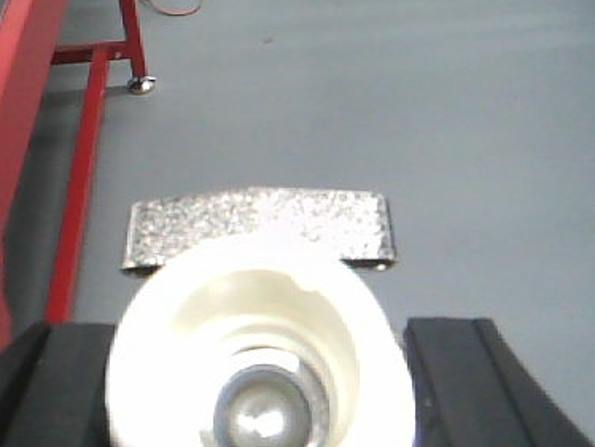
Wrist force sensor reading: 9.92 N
Give me the range from the camera to the surface at (x=175, y=285).
11.3 cm
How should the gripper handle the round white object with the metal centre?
Hold it gently but firmly by its outer sides, keeping clear of the metal centre.
Is the distance from the camera to the surface at (x=568, y=345) greater than the distance to the point at (x=263, y=411)?
Yes
Camera distance of the surface at (x=48, y=37)?
101.8 cm
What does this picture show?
It shows a close view of a round white object with a metal centre between dark gripper parts, above a grey floor with a red metal frame to the left.
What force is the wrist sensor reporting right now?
9.92 N
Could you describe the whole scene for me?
A round, cream-white object with a shiny metal centre fills the lower middle of the view, with dark gripper parts on either side of it. Behind it, a speckled silvery rectangular piece stands out against a plain grey floor. A red metal frame runs along the left side, and a bit of reddish cord shows at the top.
